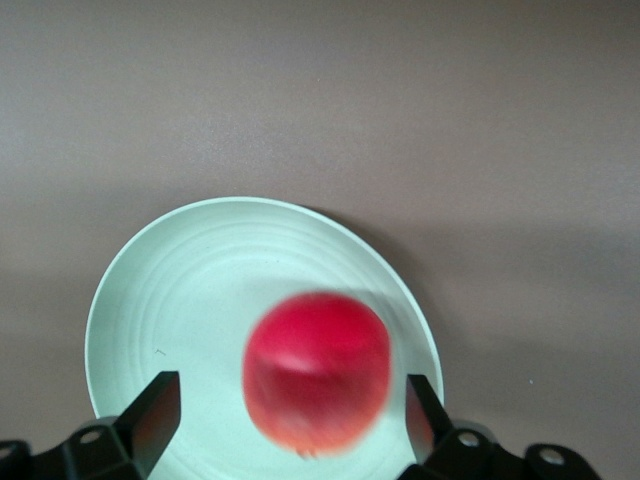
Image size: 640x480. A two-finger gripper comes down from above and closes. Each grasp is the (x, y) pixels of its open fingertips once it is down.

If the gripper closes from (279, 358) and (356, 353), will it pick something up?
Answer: No

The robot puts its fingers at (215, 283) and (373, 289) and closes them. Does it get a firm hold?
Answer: No

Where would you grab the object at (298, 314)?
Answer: [[245, 332], [391, 402]]

